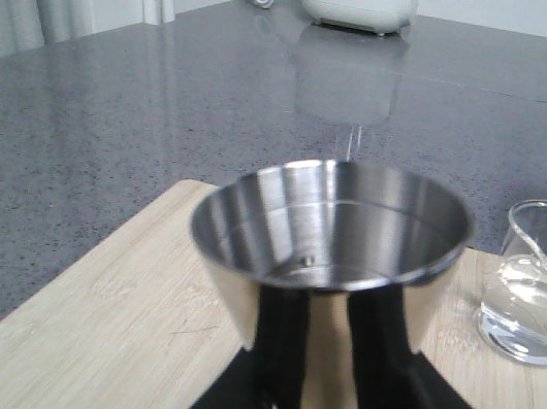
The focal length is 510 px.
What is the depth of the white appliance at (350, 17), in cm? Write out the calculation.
Actual size ≈ 18.4 cm
Edge pixels: (313, 17), (413, 17)
Size in the image = 413 - 313 = 100 px
Distance = focal length · actual size / size in the image = 510 · 18.4 / 100 = 93.8 cm
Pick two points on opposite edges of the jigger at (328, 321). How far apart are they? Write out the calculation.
Actual size ≈ 3.5 cm
Edge pixels: (254, 355), (451, 266)
Size in the image = √((451 - 254)² + (355 - 266)²) = 216 px
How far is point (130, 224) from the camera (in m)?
0.284
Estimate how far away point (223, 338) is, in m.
0.220
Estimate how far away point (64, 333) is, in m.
0.211
